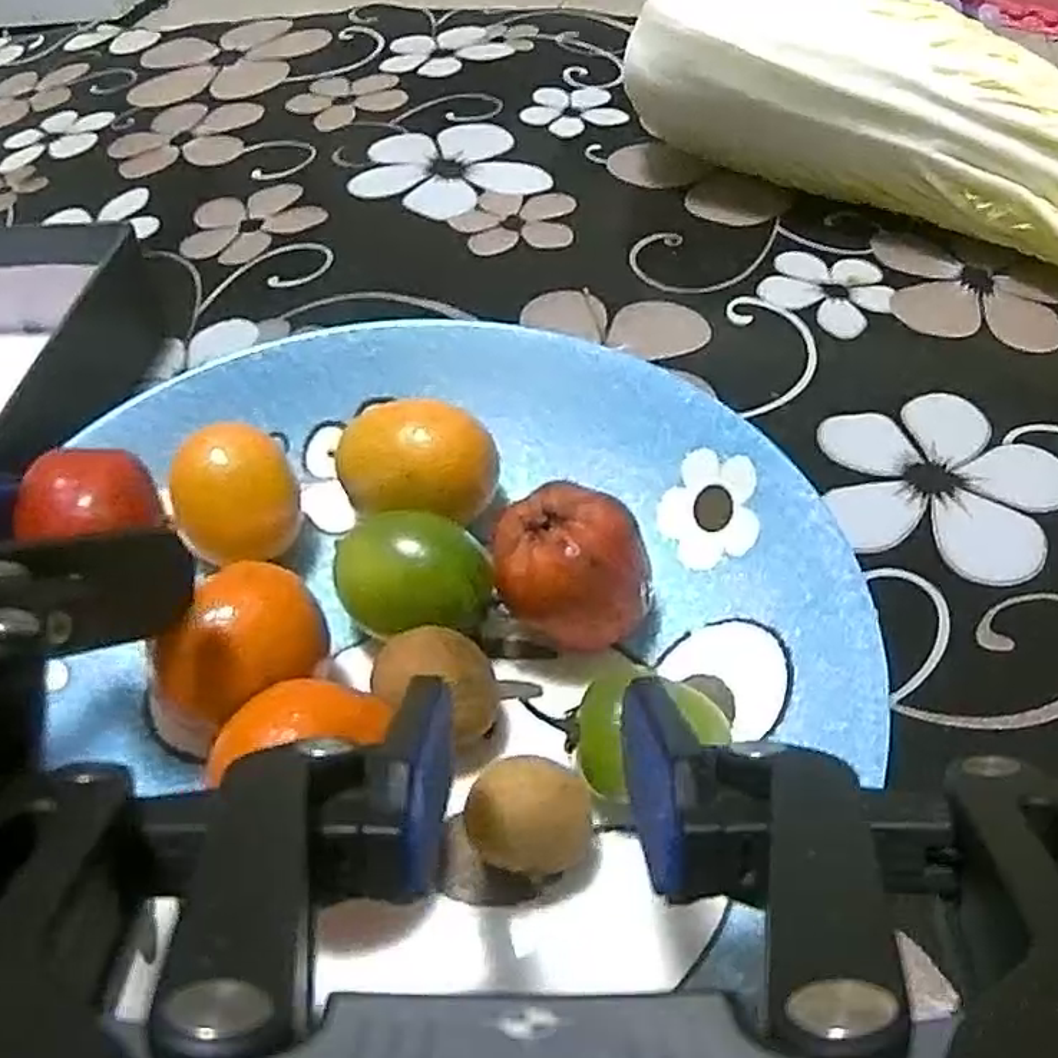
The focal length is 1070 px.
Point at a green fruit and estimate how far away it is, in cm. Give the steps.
Position in the image: (409, 566)
Opposite edges: (334, 578), (489, 568)
Size in the image = sqrt((489 - 334)^2 + (578 - 568)^2) = 155 px
Actual size: about 3.3 cm
Depth = focal length * actual size / size in the image = 1070 * 3.3 / 155 = 22.8 cm
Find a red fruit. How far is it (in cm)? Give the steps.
Position in the image: (568, 548)
Opposite edges: (570, 483), (570, 651)
Size in the image = 651 - 483 = 168 px
Actual size: about 3.5 cm
Depth = focal length * actual size / size in the image = 1070 * 3.5 / 168 = 22.3 cm
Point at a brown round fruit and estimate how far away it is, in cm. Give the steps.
Position in the image: (480, 684)
Opposite edges: (381, 648), (498, 708)
Size in the image = sqrt((498 - 381)^2 + (708 - 648)^2) = 131 px
Actual size: about 2.7 cm
Depth = focal length * actual size / size in the image = 1070 * 2.7 / 131 = 22.1 cm
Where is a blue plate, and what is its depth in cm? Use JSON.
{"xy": [759, 592], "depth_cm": 22.6}
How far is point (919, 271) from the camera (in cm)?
33.8
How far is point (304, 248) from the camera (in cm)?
36.6
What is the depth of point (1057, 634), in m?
0.232
